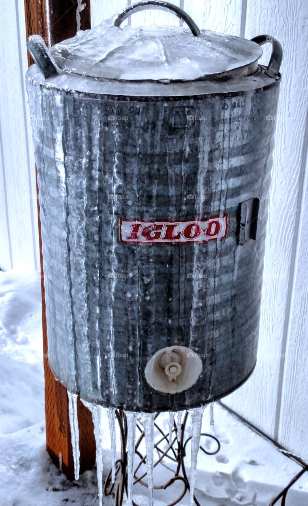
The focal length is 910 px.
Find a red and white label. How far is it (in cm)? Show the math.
Pixel: (172, 231)
Edges: (120, 233), (227, 229)
Size in pixels = sqrt((227 - 120)**2 + (233 - 229)**2) = 107 px
True size ~ 16.2 cm
Depth = focal length * true size / size in pixels = 910 * 16.2 / 107 = 137.8 cm
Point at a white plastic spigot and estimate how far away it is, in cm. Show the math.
Pixel: (173, 369)
Edges: (145, 377), (201, 361)
Size in pixels = sqrt((201 - 145)**2 + (377 - 361)**2) = 58 px
True size ~ 9.2 cm
Depth = focal length * true size / size in pixels = 910 * 9.2 / 58 = 144.3 cm
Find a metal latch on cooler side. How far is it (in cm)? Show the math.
Pixel: (248, 220)
Edges: (243, 245), (252, 198)
Size in pixels = sqrt((252 - 243)**2 + (245 - 198)**2) = 48 px
True size ~ 7.5 cm
Depth = focal length * true size / size in pixels = 910 * 7.5 / 48 = 142.2 cm
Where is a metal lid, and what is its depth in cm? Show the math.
Pixel: (154, 54)
Edges: (51, 51), (260, 54)
Size in pixels = sqrt((260 - 51)**2 + (54 - 51)**2) = 209 px
True size ~ 32.0 cm
Depth = focal length * true size / size in pixels = 910 * 32.0 / 209 = 139.3 cm
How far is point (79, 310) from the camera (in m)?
1.46
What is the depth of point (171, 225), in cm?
136.0
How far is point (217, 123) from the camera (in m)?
1.33
